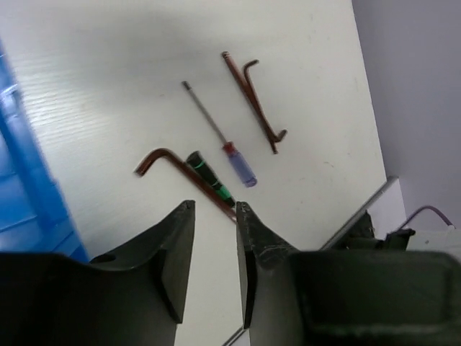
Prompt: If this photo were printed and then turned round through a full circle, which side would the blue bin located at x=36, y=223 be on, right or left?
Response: Left

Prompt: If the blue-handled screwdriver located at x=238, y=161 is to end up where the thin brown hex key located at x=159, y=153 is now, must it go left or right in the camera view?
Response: Left

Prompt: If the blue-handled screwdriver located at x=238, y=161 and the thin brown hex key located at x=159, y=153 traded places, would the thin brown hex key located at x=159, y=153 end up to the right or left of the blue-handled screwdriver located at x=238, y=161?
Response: Right

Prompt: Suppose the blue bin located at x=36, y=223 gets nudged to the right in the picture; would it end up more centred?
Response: Yes

